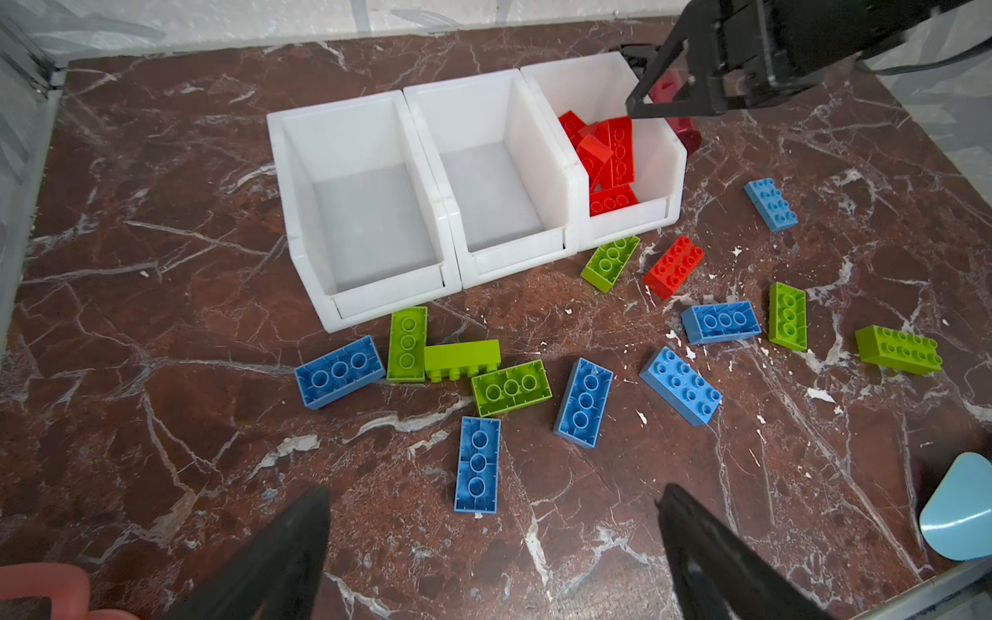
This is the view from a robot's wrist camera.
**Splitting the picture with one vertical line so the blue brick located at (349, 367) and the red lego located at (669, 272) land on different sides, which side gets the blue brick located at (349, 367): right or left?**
left

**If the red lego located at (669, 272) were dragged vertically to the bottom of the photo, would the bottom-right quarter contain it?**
yes

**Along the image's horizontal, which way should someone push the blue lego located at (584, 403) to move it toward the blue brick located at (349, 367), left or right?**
left

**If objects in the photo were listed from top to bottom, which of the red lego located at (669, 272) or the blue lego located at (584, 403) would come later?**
the blue lego

